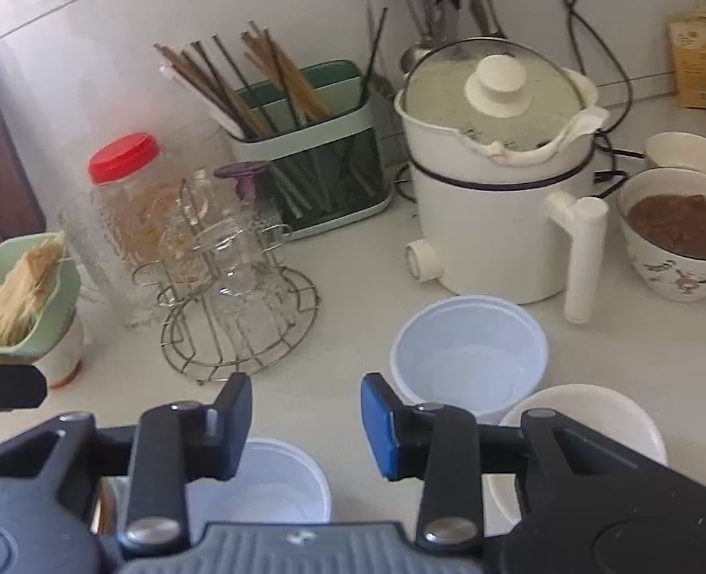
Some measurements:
What is the distance between the camera and pixel <63, 482>?
1) 0.20 m
2) 0.06 m
3) 0.11 m
4) 0.03 m
=> 2)
What is the distance between the camera and pixel <438, 341>?
1) 0.42 m
2) 1.10 m
3) 0.68 m
=> 1)
What is the distance between the camera and pixel <455, 102>?
1) 0.76 m
2) 0.40 m
=> 2)
